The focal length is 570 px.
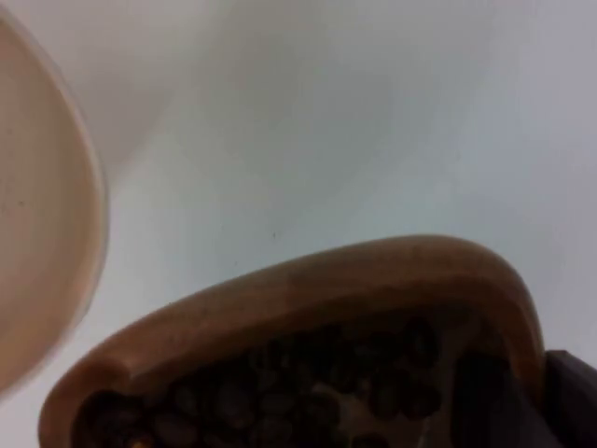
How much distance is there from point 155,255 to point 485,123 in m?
0.200

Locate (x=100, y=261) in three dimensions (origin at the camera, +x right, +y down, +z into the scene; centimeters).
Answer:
(-10.0, 1.1, 29.0)

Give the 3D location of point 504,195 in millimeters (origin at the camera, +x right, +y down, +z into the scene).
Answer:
(122, -26, 337)

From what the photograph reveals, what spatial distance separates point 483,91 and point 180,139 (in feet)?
0.569

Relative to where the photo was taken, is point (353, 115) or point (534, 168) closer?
point (353, 115)

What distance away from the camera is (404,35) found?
0.315 m

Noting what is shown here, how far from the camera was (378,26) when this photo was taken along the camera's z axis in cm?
31.1

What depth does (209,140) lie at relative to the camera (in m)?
0.297

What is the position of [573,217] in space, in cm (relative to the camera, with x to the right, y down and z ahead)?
(16.7, -1.4, 34.8)

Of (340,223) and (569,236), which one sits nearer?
(340,223)

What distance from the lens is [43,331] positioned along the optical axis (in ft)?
0.945

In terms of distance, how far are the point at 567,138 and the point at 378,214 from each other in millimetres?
126

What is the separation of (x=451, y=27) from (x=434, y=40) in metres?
0.013

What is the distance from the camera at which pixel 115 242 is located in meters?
0.291

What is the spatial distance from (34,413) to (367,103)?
0.237 m

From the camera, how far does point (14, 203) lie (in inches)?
10.86

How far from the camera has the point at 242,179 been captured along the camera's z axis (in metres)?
0.303

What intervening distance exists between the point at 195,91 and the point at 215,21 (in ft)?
0.121

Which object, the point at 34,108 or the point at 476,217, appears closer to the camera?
the point at 34,108

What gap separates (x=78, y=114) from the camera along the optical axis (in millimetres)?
283

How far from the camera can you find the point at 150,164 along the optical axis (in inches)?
11.50

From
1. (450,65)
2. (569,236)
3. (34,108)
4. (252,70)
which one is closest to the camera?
(34,108)

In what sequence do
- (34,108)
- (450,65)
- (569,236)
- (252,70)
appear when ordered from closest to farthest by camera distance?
(34,108) → (252,70) → (450,65) → (569,236)
